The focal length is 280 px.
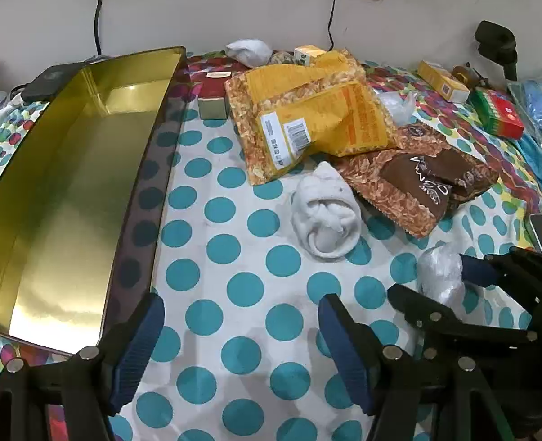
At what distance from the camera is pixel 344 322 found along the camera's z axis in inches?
3.72

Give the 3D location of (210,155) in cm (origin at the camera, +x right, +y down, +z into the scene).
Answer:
(-5.6, -6.1, 24.7)

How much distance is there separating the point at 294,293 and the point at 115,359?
5.20 inches

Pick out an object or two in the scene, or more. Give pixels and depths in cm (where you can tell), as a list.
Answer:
- brown bag [420,181]: 19.3 cm
- yellow box [443,80]: 33.8 cm
- yellow bag [311,109]: 21.3 cm
- rolled white sock [324,216]: 17.8 cm
- long gold tin [65,197]: 20.6 cm
- green-and-red box [498,113]

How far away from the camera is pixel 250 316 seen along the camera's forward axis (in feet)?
0.56

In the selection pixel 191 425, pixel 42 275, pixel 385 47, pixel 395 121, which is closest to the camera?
pixel 191 425

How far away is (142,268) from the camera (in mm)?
163

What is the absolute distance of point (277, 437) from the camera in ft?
0.42

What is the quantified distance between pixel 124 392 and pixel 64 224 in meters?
0.20

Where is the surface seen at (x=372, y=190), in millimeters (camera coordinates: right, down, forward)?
(80, -23, 206)

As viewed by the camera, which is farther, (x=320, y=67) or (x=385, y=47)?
(x=385, y=47)

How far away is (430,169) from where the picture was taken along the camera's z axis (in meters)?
0.20

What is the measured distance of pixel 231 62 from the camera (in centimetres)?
35.8

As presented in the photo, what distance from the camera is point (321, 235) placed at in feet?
0.60

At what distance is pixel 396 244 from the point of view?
0.20m

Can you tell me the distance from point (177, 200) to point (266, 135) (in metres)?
0.09

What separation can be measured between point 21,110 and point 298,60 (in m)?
0.45

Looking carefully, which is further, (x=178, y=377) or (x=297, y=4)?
(x=297, y=4)
